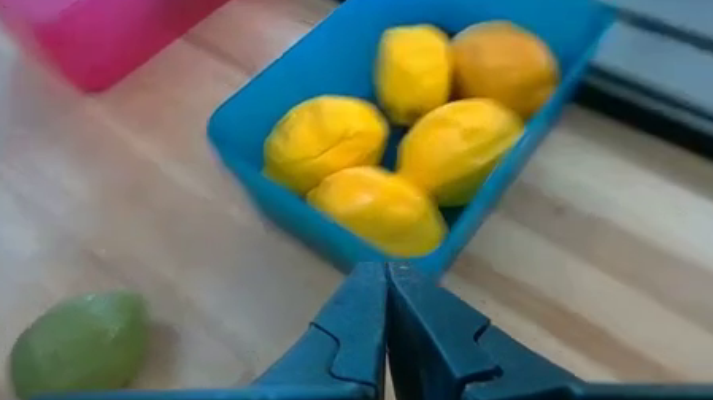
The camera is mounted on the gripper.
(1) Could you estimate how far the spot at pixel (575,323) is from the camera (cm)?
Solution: 24.2 centimetres.
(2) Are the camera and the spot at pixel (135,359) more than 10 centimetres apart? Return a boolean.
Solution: True
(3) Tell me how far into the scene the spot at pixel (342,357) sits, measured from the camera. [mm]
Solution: 64 millimetres.
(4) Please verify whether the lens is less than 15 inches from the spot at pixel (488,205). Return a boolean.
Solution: True
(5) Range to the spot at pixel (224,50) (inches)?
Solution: 14.5 inches.
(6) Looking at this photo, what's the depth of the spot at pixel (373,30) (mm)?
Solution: 305 millimetres.
